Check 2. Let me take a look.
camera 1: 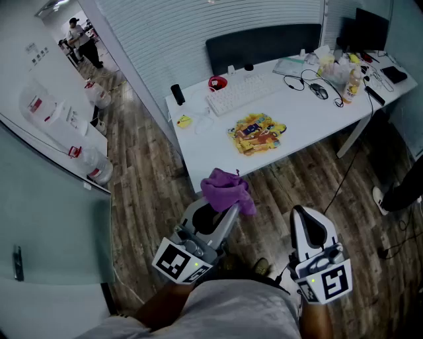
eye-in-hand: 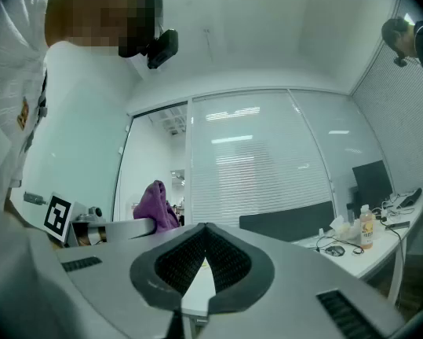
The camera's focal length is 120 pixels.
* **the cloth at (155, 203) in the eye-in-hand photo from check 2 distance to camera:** 170 millimeters
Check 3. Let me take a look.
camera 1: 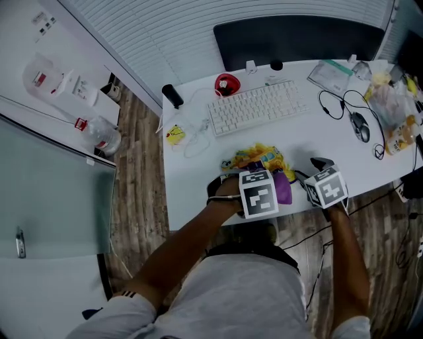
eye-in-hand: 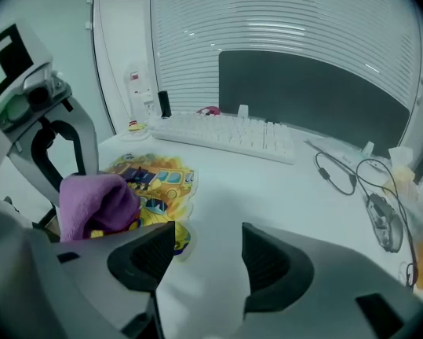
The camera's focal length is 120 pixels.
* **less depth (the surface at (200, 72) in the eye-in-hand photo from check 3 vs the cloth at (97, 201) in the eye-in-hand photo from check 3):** the cloth at (97, 201) in the eye-in-hand photo from check 3
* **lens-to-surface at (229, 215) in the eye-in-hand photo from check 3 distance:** 143 millimeters
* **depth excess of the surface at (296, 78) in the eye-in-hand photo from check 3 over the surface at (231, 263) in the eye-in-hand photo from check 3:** 178 millimeters
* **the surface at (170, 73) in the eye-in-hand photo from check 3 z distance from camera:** 480 millimeters
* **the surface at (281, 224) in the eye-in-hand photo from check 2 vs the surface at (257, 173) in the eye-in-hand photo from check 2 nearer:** the surface at (281, 224) in the eye-in-hand photo from check 2
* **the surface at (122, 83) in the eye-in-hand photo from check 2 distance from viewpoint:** 1356 millimeters
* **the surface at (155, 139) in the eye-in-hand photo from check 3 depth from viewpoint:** 317 millimeters
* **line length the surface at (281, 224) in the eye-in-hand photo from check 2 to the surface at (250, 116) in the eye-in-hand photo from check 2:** 1047 millimeters
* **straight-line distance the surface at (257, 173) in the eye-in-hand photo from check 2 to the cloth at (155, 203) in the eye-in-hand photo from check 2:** 921 millimeters
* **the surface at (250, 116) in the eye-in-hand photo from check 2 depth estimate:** 1170 millimeters
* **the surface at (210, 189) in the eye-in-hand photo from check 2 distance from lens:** 971 millimeters
